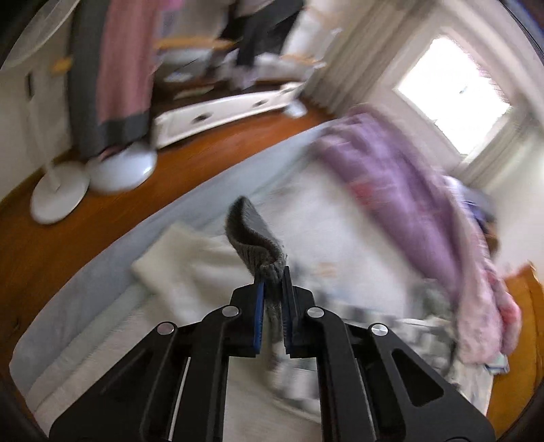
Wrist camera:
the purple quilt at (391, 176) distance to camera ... 554 mm.
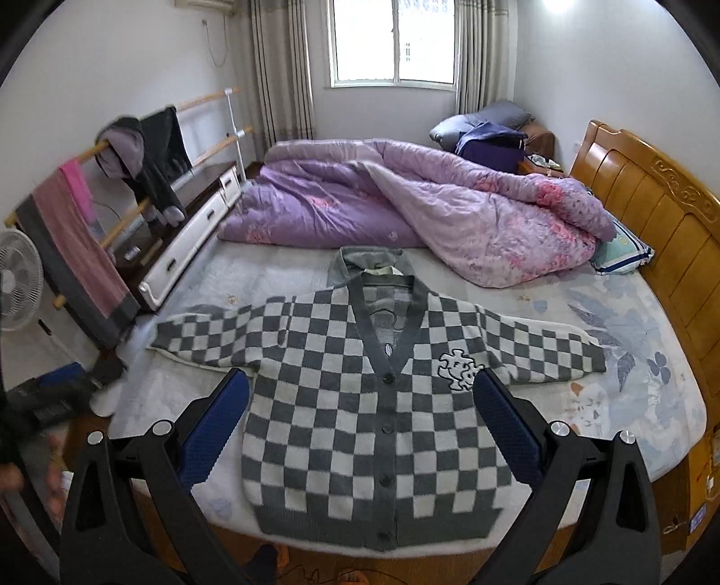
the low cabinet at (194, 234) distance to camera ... 1652 mm.
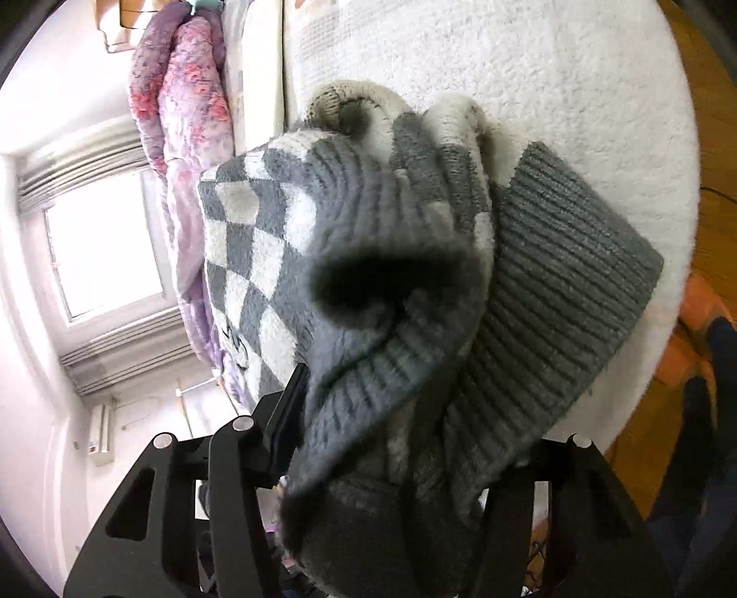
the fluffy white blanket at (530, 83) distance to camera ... 114 mm.
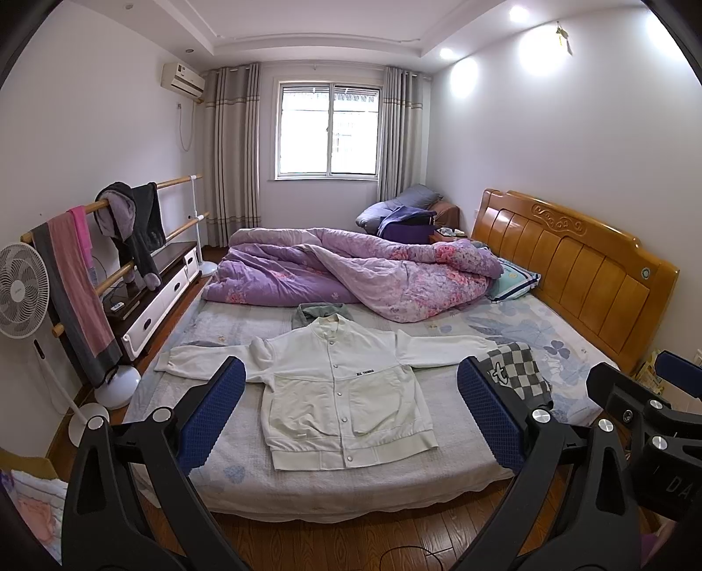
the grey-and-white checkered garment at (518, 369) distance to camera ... 789 mm.
